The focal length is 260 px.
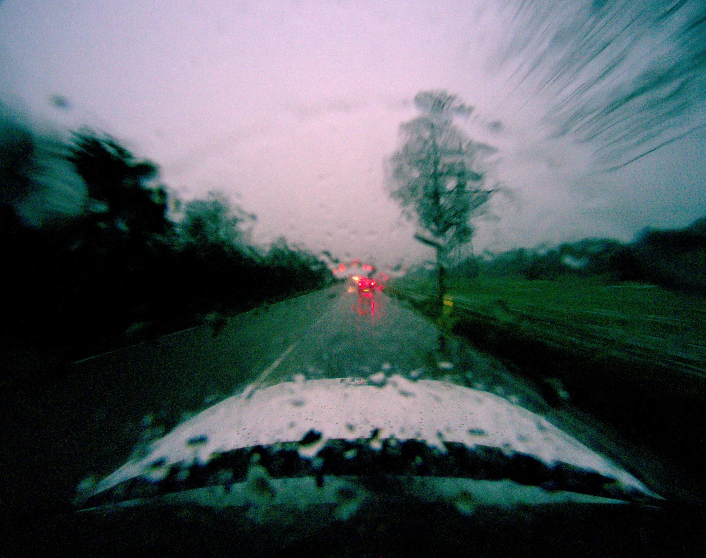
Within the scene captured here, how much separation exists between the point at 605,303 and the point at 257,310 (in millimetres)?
31965

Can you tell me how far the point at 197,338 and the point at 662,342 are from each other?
693 inches

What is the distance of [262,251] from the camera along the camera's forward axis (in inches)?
1198

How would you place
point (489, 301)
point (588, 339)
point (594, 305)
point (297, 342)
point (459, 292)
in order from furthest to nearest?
point (489, 301)
point (594, 305)
point (588, 339)
point (459, 292)
point (297, 342)

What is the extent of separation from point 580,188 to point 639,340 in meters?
10.8

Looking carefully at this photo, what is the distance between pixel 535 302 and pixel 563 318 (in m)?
11.4

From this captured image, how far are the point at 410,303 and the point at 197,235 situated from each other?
16.3 metres

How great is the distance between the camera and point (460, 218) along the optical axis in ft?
55.2

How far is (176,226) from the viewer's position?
20243 millimetres

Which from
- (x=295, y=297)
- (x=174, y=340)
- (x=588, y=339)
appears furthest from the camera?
(x=295, y=297)

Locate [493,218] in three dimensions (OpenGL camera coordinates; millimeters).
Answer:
(8971, 3882, -17484)

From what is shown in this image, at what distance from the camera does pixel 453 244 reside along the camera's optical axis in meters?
17.1

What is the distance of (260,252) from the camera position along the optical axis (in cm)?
3041

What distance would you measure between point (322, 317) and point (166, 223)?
16.5 m

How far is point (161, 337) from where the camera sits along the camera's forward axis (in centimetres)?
718

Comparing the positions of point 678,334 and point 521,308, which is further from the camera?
point 521,308

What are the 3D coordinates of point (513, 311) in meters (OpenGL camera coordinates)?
(12.95, -2.80, -21.96)

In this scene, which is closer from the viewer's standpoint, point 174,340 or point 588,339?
point 174,340

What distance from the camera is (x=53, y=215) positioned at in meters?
12.6

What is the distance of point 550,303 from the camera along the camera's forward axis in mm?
26787

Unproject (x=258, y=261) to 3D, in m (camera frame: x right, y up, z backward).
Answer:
(-11.42, 1.80, -30.48)

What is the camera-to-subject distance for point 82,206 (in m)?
11.3
